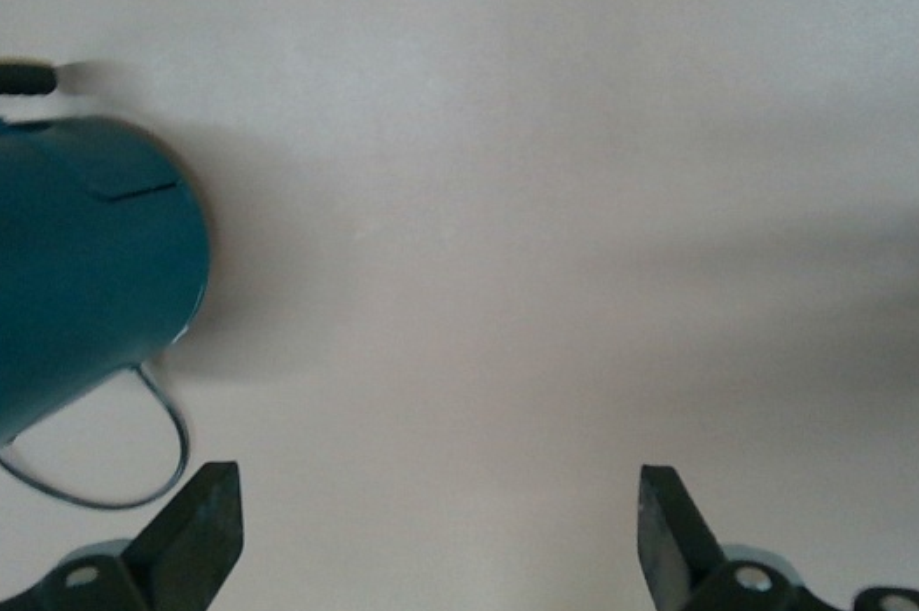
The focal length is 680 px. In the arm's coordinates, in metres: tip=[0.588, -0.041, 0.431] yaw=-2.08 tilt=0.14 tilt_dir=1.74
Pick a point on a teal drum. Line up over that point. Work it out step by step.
Teal drum: pixel (41, 281)
Going straight down, the gripper lands at: (524, 238)
Error right in the image ≈ -0.291 m
Error up in the image ≈ 0.004 m
Image right, in the arm's axes = (cos(yaw), sin(yaw)) = (cos(-2.08), sin(-2.08)) = (-0.487, -0.873)
Image up, in the arm's axes = (-sin(yaw), cos(yaw)) = (0.873, -0.487)
Move = error right * image right + error up * image up = -0.291 * (-0.487, -0.873) + 0.004 * (0.873, -0.487) = (0.145, 0.252) m
New position = tip + move = (0.588, -0.041) + (0.145, 0.252) = (0.733, 0.211) m
Distance to move = sqrt(0.145^2 + 0.252^2) = 0.291 m
Lined up before moving (within 0.02 m)? 0.291 >= 0.02, so no
